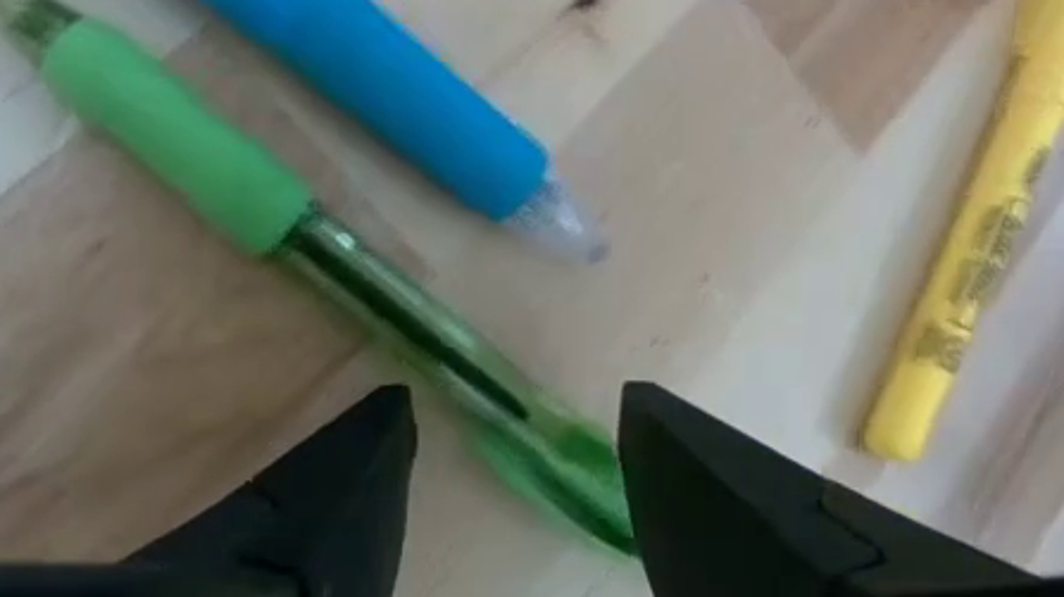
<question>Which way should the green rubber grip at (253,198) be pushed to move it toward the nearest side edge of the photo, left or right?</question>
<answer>Left.</answer>
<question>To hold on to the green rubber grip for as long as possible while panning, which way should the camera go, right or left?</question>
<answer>Left.</answer>
